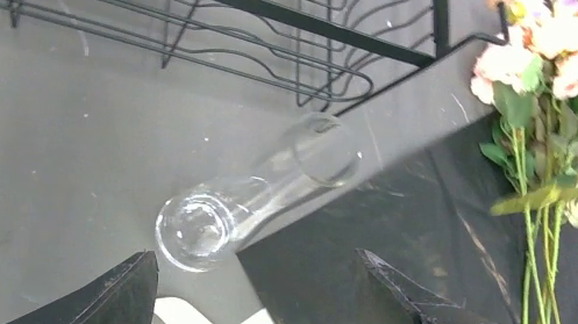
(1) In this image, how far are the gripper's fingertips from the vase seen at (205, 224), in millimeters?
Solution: 242 millimeters.
